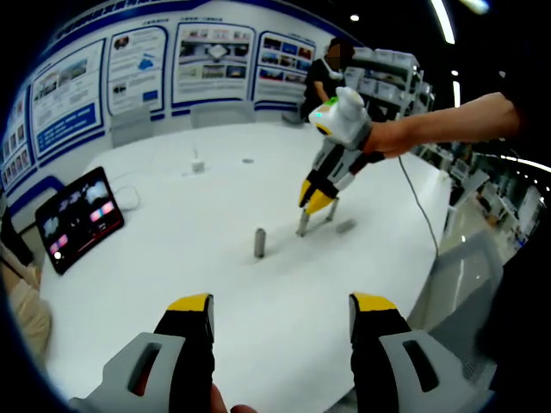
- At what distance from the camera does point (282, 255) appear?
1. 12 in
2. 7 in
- 1.
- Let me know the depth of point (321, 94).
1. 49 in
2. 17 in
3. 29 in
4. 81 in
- 1.
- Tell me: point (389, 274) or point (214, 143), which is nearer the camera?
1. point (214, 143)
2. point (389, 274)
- 2.
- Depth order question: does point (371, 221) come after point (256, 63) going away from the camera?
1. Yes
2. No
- 2.
